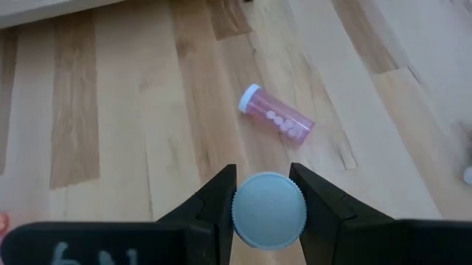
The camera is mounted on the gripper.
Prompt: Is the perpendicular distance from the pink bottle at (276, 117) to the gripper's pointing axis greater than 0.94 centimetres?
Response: Yes.

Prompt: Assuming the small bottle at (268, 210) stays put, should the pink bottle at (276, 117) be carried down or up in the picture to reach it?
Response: Down.

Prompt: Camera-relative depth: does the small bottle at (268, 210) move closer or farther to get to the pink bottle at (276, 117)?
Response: Farther.

